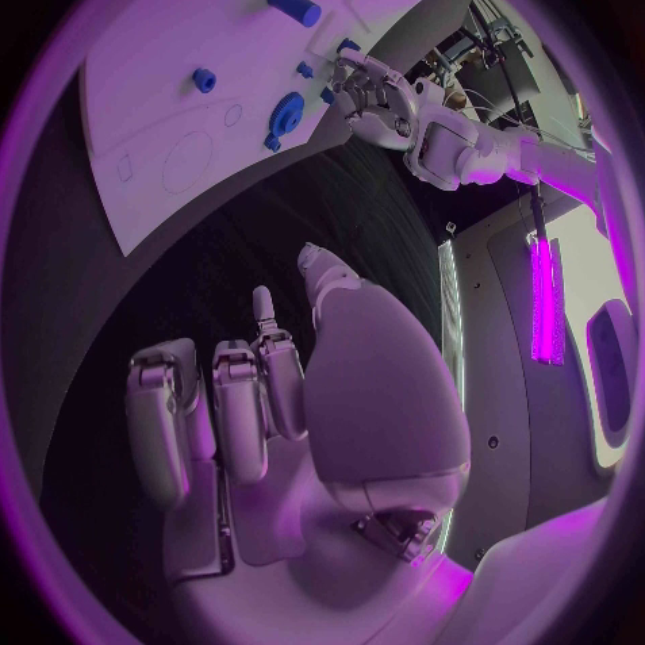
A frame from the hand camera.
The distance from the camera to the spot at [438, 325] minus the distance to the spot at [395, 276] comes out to 0.51m.
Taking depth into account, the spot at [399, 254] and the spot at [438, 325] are 0.88m apart.
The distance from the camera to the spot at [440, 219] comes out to 2.36m.
